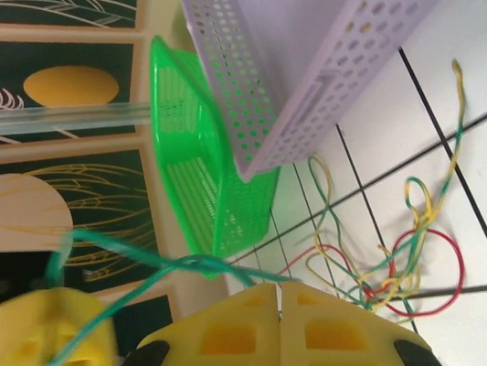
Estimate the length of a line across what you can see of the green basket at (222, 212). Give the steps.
Actual span ≈ 31.9 cm
Opposite edges: (166, 45), (249, 247)
Span in pixels = √((249 − 166)² + (247 − 45)²) = 218 px
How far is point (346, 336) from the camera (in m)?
0.071
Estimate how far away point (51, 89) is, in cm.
75.1
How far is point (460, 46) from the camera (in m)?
0.230
